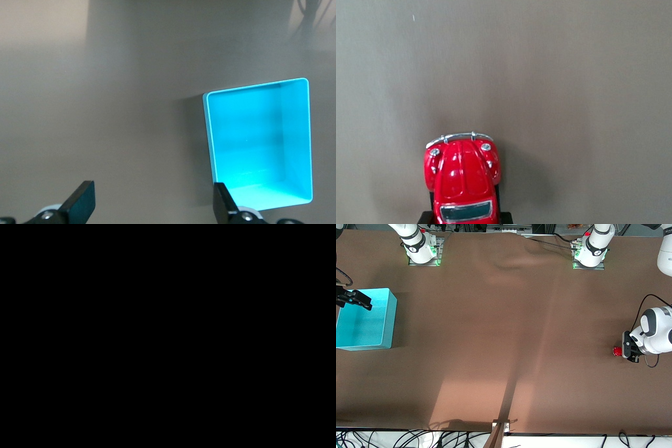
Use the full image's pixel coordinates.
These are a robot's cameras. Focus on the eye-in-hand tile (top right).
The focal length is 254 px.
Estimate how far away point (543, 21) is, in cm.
16.1
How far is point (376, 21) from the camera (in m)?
0.152
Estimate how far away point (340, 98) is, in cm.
15.5
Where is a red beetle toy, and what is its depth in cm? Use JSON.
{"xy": [463, 213], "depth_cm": 13.7}
